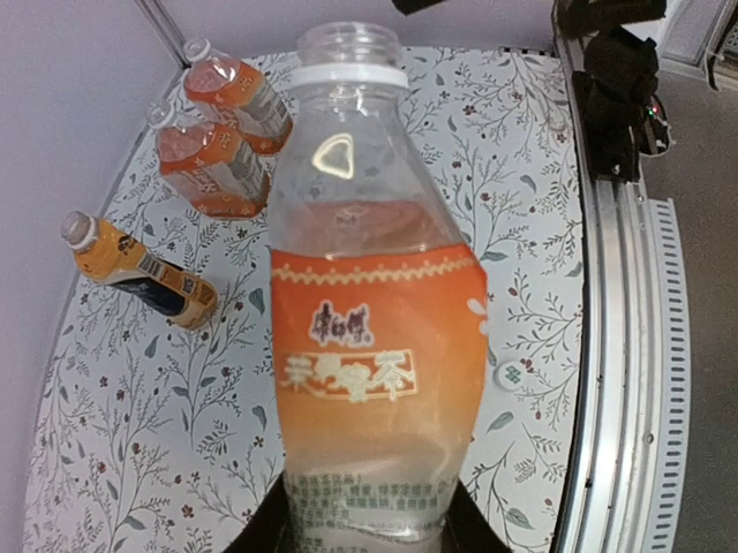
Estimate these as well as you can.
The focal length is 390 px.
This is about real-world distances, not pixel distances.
The distance separating point (x=445, y=297) and point (x=179, y=331) is roughly 46.0 cm.
Of the pair point (x=524, y=324) and point (x=439, y=214), the one farther out is point (x=524, y=324).
The straight-line distance between point (x=439, y=214) and point (x=186, y=186) is 43.4 cm.
Taking depth into account, point (x=490, y=141) and point (x=524, y=324) are 23.7 cm apart.
Relative to the camera, point (x=490, y=141) sits at a depth of 46.4 cm.
